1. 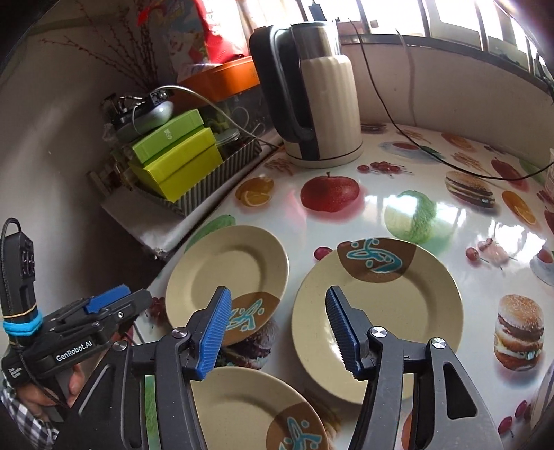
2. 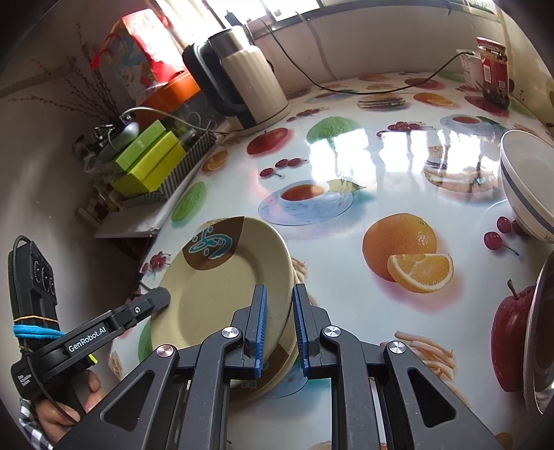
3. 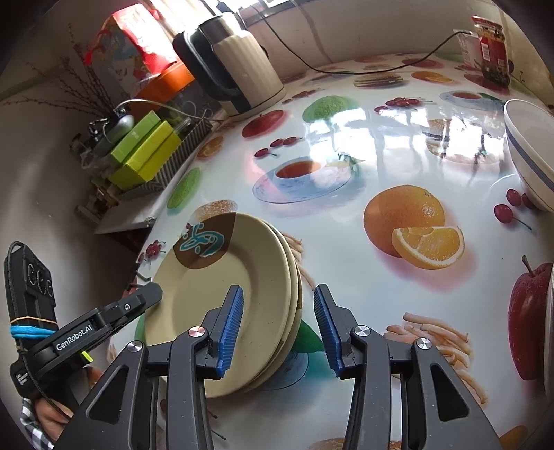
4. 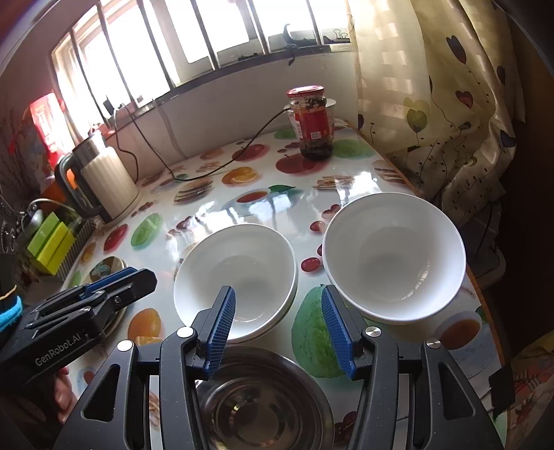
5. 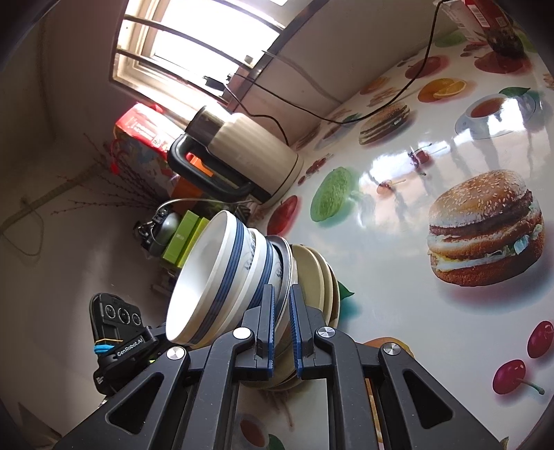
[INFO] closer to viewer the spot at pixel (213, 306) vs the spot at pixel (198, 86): spot at pixel (213, 306)
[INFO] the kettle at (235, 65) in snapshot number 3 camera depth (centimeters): 30
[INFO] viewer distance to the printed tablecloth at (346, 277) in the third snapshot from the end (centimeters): 14
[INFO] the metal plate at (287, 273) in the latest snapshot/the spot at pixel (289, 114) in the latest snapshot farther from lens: spot at pixel (289, 114) in the latest snapshot
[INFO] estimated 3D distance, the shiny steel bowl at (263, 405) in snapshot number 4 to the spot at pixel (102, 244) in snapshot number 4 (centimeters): 51
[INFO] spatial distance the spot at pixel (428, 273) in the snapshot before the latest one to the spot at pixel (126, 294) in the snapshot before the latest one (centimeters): 23
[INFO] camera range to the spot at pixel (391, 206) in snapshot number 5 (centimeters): 17
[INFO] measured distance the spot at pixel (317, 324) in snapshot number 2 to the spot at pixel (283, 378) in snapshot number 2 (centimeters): 8
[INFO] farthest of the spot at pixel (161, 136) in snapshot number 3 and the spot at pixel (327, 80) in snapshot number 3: spot at pixel (161, 136) in snapshot number 3
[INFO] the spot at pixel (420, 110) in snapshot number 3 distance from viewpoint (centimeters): 19
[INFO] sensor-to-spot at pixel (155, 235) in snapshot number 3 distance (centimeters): 31
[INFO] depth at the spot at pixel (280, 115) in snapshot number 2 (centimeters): 40
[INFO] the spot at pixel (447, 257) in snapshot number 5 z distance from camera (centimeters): 11
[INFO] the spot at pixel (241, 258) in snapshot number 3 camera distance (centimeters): 16
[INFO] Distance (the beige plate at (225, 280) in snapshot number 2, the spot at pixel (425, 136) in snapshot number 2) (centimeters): 29
